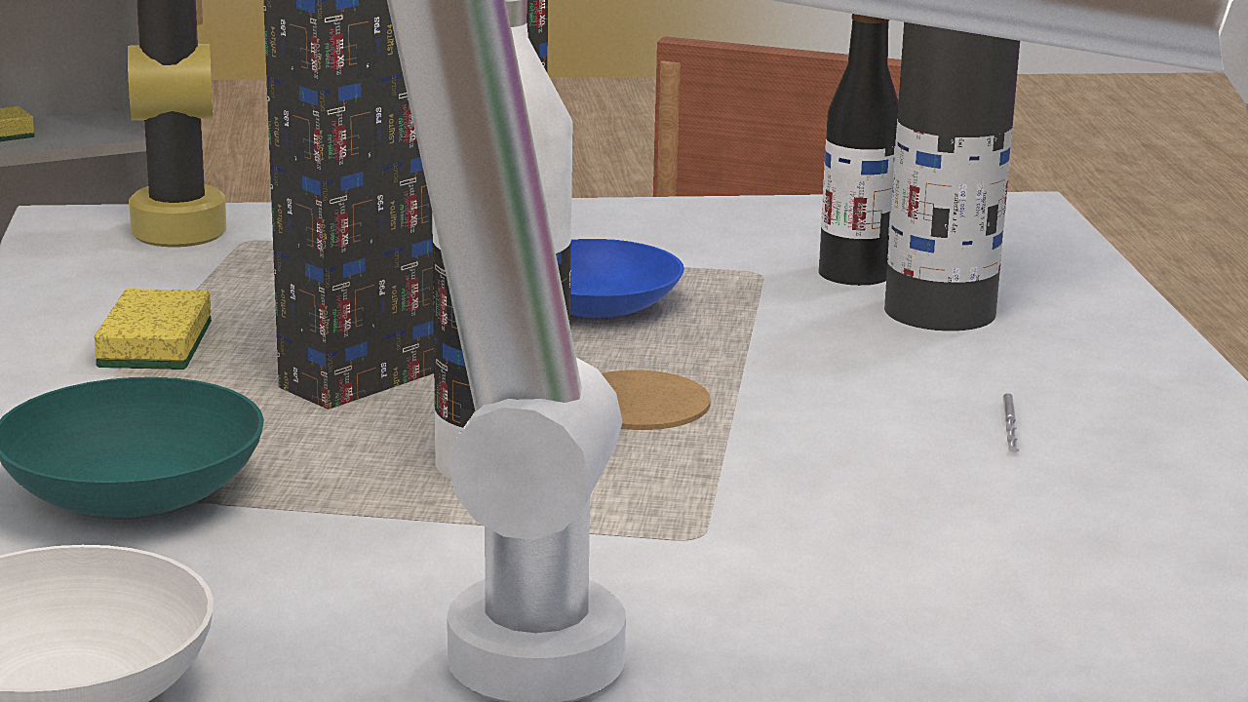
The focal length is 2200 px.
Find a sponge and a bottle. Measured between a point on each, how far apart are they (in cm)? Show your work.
Sponge: at (153, 329), depth ~ 159.8 cm
Bottle: at (860, 162), depth ~ 176.0 cm
Difference across the image ~ 54.8 cm
Depth difference = 176.0 - 159.8 = 16.2 cm
Total distance = sqrt(difference across the image**2 + depth difference**2) = sqrt(54.8**2 + 16.2**2) = 57.1 cm
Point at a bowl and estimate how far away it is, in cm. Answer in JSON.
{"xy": [129, 444], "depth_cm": 144.6}
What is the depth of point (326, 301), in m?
1.502
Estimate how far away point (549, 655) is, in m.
1.151
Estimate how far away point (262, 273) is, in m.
1.793
